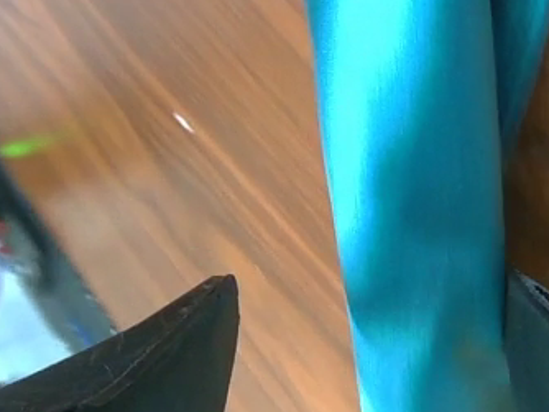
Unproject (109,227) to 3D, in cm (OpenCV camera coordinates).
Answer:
(-9.2, 1.2, 38.4)

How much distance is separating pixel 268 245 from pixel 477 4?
0.149 meters

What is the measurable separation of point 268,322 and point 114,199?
129mm

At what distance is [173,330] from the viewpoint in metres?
0.111

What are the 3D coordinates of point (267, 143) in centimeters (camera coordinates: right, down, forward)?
(-0.2, -2.1, 22.6)

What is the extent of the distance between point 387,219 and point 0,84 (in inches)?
14.43

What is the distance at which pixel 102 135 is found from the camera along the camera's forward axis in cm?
33.9

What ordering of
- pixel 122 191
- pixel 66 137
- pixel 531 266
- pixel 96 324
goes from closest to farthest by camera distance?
pixel 531 266
pixel 122 191
pixel 66 137
pixel 96 324

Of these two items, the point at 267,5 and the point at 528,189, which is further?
the point at 267,5

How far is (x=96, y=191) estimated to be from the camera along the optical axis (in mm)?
378

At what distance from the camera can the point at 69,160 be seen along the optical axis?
1.283 feet

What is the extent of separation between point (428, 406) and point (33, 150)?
0.358 metres

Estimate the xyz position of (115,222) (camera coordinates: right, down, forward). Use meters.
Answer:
(-0.086, 0.009, 0.374)

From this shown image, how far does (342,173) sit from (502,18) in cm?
4.6

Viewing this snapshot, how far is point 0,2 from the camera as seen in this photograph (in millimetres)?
378

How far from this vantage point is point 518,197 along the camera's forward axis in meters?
0.149

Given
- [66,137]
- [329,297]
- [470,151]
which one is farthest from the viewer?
[66,137]

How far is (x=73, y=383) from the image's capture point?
90mm

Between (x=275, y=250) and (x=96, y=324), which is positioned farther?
(x=96, y=324)

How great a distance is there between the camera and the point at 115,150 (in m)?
0.333

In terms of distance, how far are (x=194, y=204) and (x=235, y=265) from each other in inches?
1.27

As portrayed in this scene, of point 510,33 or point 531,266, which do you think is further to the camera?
point 531,266

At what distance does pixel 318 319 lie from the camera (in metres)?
0.245
